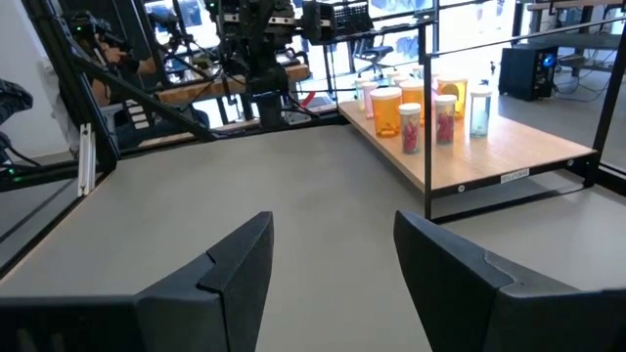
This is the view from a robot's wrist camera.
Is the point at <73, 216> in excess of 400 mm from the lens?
Yep
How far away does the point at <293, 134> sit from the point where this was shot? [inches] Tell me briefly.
Along the camera's viewing axis, the point at <293, 134> is 27 in out.
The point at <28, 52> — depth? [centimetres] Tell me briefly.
Along the camera's viewing axis, the point at <28, 52> is 316 cm out.
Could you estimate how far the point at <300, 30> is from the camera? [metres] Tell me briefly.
Relative to the camera, the point at <300, 30> sits at a depth of 0.51 m.
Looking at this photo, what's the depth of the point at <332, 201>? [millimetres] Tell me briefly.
The point at <332, 201> has a depth from the camera of 422 mm.
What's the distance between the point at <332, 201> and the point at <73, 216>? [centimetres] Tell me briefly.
The Euclidean distance from the point at <332, 201> to the point at <73, 216> measures 42 cm.
